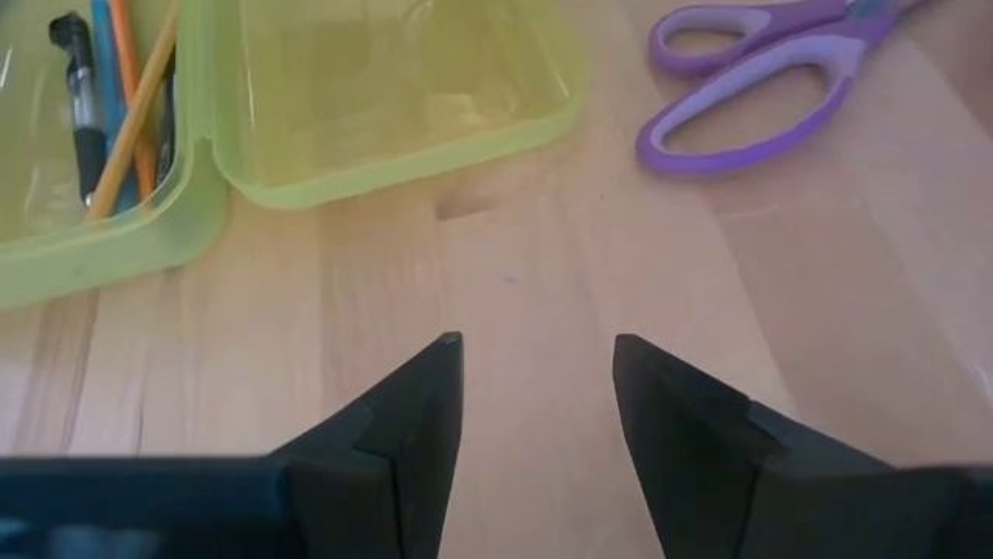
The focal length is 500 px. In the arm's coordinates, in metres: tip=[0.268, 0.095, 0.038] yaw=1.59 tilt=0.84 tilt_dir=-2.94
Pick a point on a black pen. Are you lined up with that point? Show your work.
Black pen: at (67, 28)
Where the gripper would land, going straight down: (564, 412)
Offset right in the image ≈ -0.232 m
Offset up in the image ≈ 0.191 m
Image right, in the arm's axes = (cos(yaw), sin(yaw)) = (cos(1.59), sin(1.59)) = (-0.019, 1.000)
Image up, in the arm's axes = (-sin(yaw), cos(yaw)) = (-1.000, -0.019)
Move = offset right × image right + offset up × image up = -0.232 × (-0.019, 1.000) + 0.191 × (-1.000, -0.019) = (-0.187, -0.236) m
New position = tip + move = (0.268, 0.095) + (-0.187, -0.236) = (0.081, -0.141) m
Distance to move = √((-0.187)² + (-0.236)²) = 0.301 m
Lined up (within 0.02 m)? 0.301 ≥ 0.02, so no
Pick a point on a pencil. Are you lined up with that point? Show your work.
Pencil: at (101, 202)
Where the gripper would land, going straight down: (564, 412)
Offset right in the image ≈ -0.174 m
Offset up in the image ≈ 0.083 m
Image right, in the arm's axes = (cos(yaw), sin(yaw)) = (cos(1.59), sin(1.59)) = (-0.019, 1.000)
Image up, in the arm's axes = (-sin(yaw), cos(yaw)) = (-1.000, -0.019)
Move = offset right × image right + offset up × image up = -0.174 × (-0.019, 1.000) + 0.083 × (-1.000, -0.019) = (-0.080, -0.176) m
New position = tip + move = (0.268, 0.095) + (-0.080, -0.176) = (0.188, -0.081) m
Distance to move = √((-0.080)² + (-0.176)²) = 0.193 m
Lined up (within 0.02 m)? 0.193 ≥ 0.02, so no
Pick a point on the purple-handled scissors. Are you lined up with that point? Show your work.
Purple-handled scissors: at (823, 33)
Where the gripper would land, going straight down: (564, 412)
Offset right in the image ≈ 0.105 m
Offset up in the image ≈ 0.130 m
Image right, in the arm's axes = (cos(yaw), sin(yaw)) = (cos(1.59), sin(1.59)) = (-0.019, 1.000)
Image up, in the arm's axes = (-sin(yaw), cos(yaw)) = (-1.000, -0.019)
Move = offset right × image right + offset up × image up = 0.105 × (-0.019, 1.000) + 0.130 × (-1.000, -0.019) = (-0.132, 0.103) m
New position = tip + move = (0.268, 0.095) + (-0.132, 0.103) = (0.136, 0.198) m
Distance to move = √((-0.132)² + 0.103²) = 0.167 m
Lined up (within 0.02 m)? 0.167 ≥ 0.02, so no
